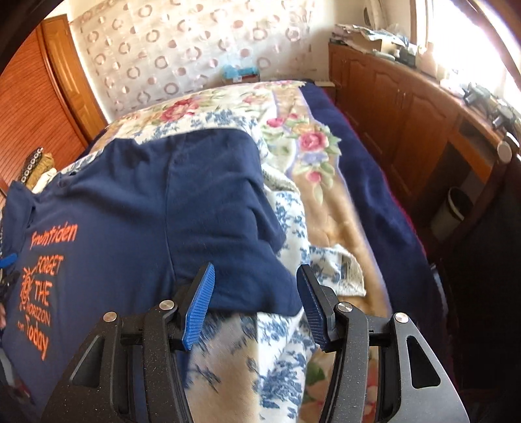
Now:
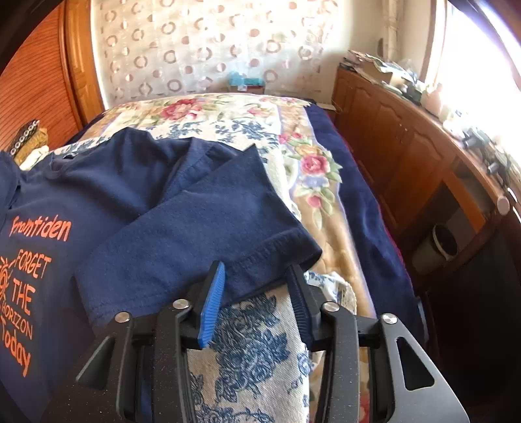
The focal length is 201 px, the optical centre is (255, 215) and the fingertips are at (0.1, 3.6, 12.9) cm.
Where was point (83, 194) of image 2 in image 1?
[86, 201]
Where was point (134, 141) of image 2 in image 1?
[122, 149]
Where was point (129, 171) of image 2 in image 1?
[120, 176]
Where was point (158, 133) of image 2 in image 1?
[143, 138]
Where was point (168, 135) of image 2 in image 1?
[151, 138]
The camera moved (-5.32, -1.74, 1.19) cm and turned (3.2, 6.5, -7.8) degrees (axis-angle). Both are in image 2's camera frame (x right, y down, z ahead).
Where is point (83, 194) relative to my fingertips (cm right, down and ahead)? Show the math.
In image 1: (86, 201)
Lens distortion: too large to triangulate
Estimated depth ≈ 16.8 cm
Right of the camera ≈ -19.9 cm
Down from the camera ≈ -2.5 cm
Offset = (right, down, depth) - fingertips = (-19.9, -2.5, 16.8) - (0.1, 3.6, 12.9) = (-20.0, -6.1, 3.9) cm
Would closing now pinch that exact spot? no
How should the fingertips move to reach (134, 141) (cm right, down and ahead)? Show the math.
In image 1: (122, 149)
Lens distortion: too large to triangulate
Estimated depth ≈ 20.6 cm
Right of the camera ≈ -15.1 cm
Down from the camera ≈ -9.3 cm
Offset = (right, down, depth) - fingertips = (-15.1, -9.3, 20.6) - (0.1, 3.6, 12.9) = (-15.2, -12.9, 7.7) cm
Would closing now pinch that exact spot? no
